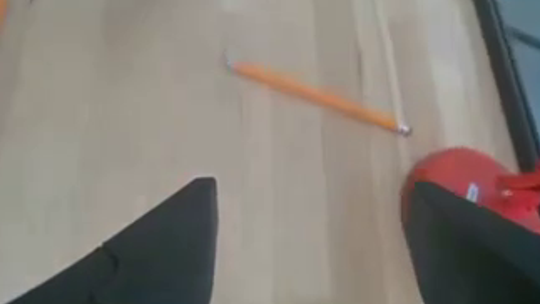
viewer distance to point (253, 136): 42.0 centimetres.
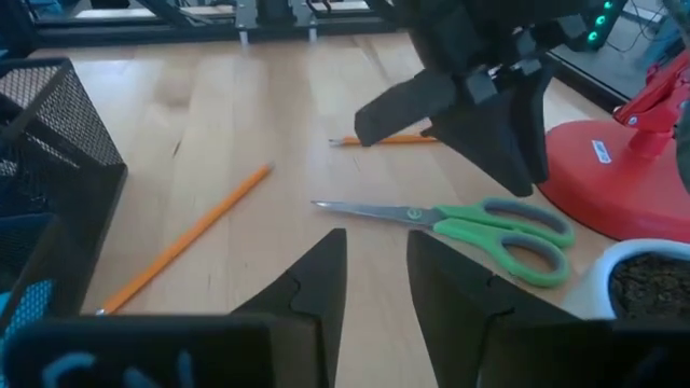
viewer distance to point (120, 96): 40.9 centimetres.
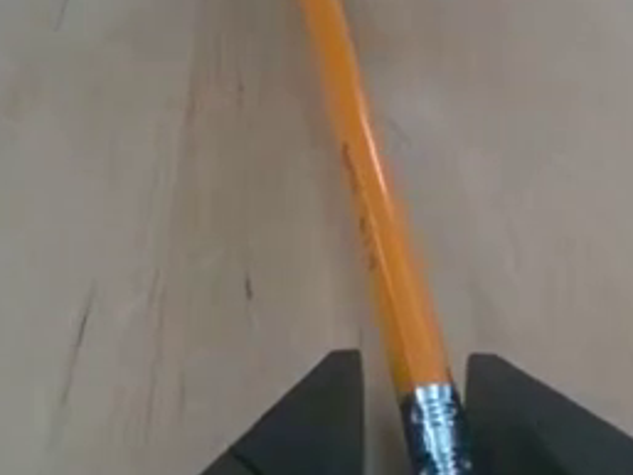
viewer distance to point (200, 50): 16.1 centimetres.
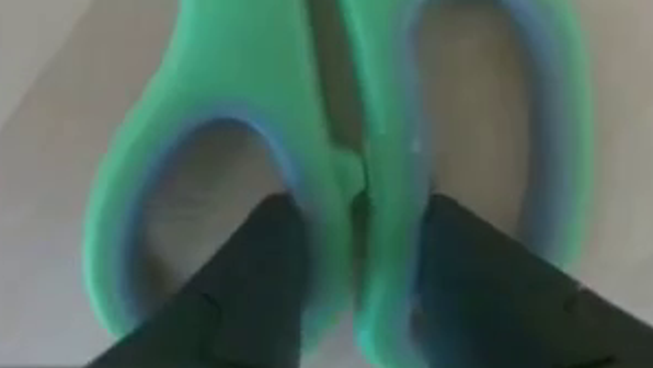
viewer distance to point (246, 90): 9.7 centimetres.
